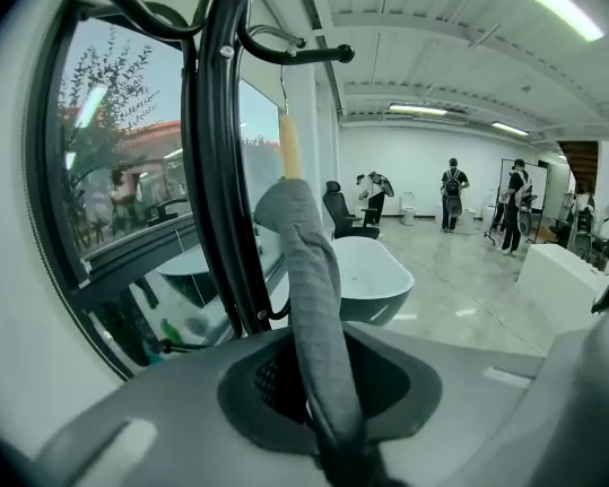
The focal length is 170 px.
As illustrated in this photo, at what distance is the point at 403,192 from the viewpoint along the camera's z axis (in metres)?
3.848

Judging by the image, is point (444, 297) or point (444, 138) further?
point (444, 138)

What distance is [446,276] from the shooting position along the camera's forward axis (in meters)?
1.691

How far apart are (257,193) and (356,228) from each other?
1647 millimetres

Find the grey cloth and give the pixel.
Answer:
(321,340)

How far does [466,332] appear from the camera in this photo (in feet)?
3.112

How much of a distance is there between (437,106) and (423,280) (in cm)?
378.9

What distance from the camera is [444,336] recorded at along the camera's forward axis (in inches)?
39.46

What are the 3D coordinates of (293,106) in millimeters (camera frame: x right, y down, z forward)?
(-127, -1180, 1247)

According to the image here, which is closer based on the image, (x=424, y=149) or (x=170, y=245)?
(x=170, y=245)

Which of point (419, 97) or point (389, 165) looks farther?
point (389, 165)

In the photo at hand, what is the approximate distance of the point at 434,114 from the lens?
265.5 centimetres

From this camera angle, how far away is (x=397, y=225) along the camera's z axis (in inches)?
147.12

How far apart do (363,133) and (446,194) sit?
8.214 ft

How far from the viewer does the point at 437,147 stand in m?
3.150

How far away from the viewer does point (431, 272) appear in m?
1.828

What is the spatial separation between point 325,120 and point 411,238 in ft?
8.504

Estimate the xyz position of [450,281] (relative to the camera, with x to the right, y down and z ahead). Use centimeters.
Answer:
(172.6, 47.2, 157.9)
